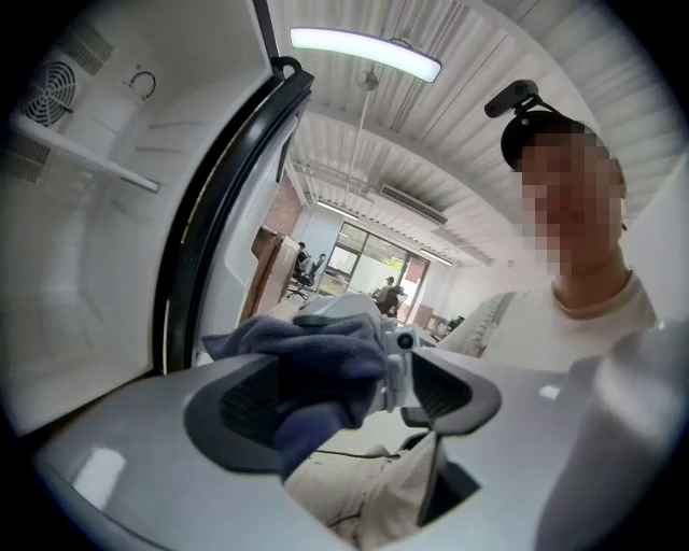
1. Check whether pixel (475, 167) lies at a greater depth than pixel (423, 280).
no
2. Distance between pixel (423, 280) and pixel (475, 167) please
No need to be exact.
approximately 11 ft
3. Depth to pixel (362, 122), please. No need to be exact.
approximately 5 ft
4. Estimate the distance between the camera and pixel (465, 248). No need to be exact.
approximately 12 ft
5. What's the camera's distance to pixel (475, 239)? No need to be exact.
approximately 11 ft
6. Does pixel (489, 272) fall at a range of less than 20 ft from the camera?
yes
7. Range to pixel (419, 246)? No need to be exact.
approximately 14 ft
